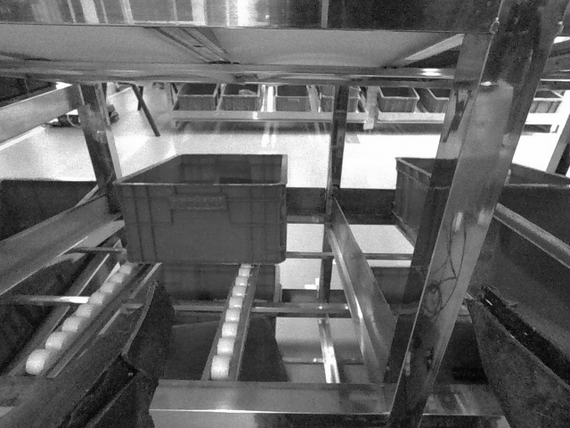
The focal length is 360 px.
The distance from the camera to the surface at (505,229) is 50.3cm.
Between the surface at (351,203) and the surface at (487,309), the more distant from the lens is the surface at (351,203).
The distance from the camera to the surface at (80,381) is 6.9cm.
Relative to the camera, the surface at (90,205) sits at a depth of 97.3cm.
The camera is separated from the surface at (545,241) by 41.0cm.
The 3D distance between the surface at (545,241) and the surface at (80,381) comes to 47.7cm.
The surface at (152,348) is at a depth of 8.7cm.
